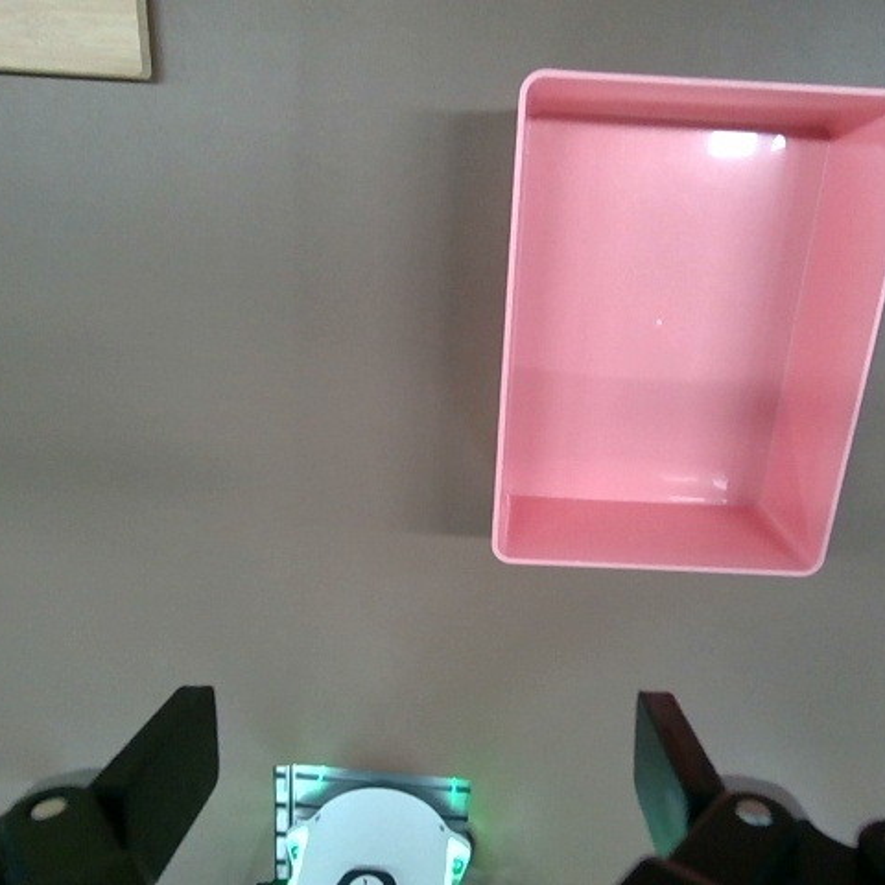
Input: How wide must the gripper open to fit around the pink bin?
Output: about 25.2 centimeters
